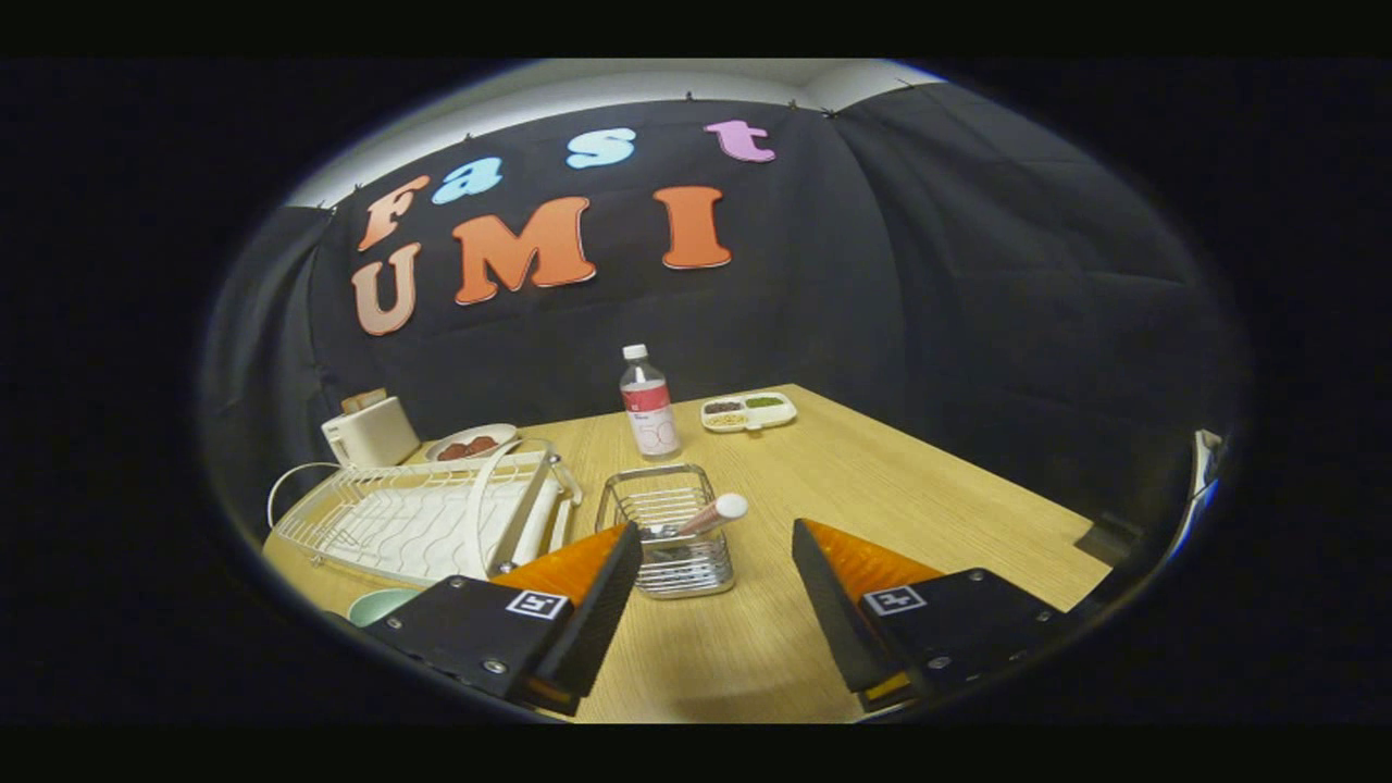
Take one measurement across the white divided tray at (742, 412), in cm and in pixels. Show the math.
Real size ≈ 13.9 cm
Opposite edges: (702, 418), (794, 406)
Size in pixels = √((794 − 702)² + (418 − 406)²) = 93 px
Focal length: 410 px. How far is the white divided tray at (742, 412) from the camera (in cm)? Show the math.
Depth = focal length × real size / size in pixels = 410 × 13.9 / 93 = 61.3 cm
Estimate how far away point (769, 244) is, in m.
0.705
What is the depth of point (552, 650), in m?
0.077
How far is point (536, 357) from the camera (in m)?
0.762
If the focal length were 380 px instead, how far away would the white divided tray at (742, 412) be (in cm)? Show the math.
Depth = focal length × real size / size in pixels = 380 × 13.9 / 93 = 56.8 cm
